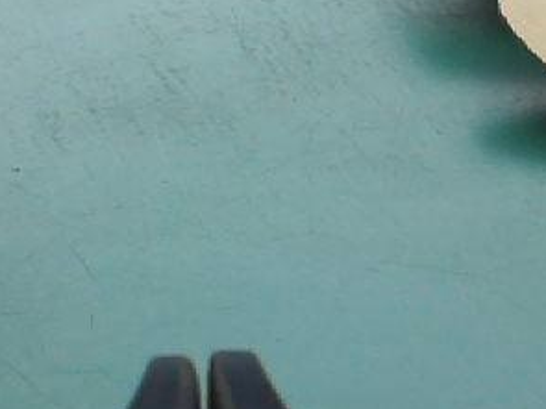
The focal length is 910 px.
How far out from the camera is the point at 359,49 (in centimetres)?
47.8

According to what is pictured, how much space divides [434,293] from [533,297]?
37mm

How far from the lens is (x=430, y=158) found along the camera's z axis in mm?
415

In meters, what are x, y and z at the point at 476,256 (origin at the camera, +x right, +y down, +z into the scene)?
(0.080, 0.020, 0.372)

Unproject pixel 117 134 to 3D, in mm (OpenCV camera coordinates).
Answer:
(-73, -33, 424)

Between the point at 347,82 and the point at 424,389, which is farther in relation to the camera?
the point at 347,82

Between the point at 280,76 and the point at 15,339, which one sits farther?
the point at 280,76

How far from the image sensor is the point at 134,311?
0.346m

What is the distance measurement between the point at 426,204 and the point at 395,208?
0.045 ft

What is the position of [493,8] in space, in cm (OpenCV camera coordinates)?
(11.9, -10.7, 50.9)

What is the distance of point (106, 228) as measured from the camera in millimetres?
379

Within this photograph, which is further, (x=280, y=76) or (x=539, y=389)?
(x=280, y=76)

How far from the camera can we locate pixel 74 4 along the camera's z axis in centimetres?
50.8

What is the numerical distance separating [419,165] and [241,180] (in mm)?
79

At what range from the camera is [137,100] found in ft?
1.453

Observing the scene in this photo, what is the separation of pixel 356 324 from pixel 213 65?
0.585 feet

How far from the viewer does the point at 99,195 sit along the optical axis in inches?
15.46

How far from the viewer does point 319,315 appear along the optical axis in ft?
1.138

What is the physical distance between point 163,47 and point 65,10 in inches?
2.70

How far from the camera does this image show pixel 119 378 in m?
0.324

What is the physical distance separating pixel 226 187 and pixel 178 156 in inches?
1.22
